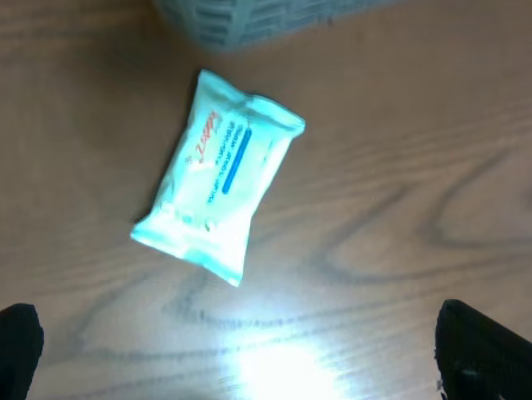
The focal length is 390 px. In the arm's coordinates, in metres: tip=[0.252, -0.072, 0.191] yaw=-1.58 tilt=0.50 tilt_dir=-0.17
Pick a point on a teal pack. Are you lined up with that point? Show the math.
Teal pack: pixel (241, 131)
Spot straight below the gripper: (198, 245)
Gap right in the picture ≈ 0.029 m
Gap up in the picture ≈ 0.082 m
Picture right, in the arm's axes = (cos(yaw), sin(yaw)) = (cos(-1.58), sin(-1.58)) = (-0.009, -1.000)
Picture up, in the arm's axes = (-sin(yaw), cos(yaw)) = (1.000, -0.009)
Move = gap right × picture right + gap up × picture up = 0.029 × (-0.009, -1.000) + 0.082 × (1.000, -0.009) = (0.082, -0.030) m
Goal = tip + move = (0.252, -0.072) + (0.082, -0.030) = (0.334, -0.102) m
Length of the move = √(0.082² + (-0.030)²) = 0.087 m
Lined up (within 0.02 m)? 0.087 ≥ 0.02, so no
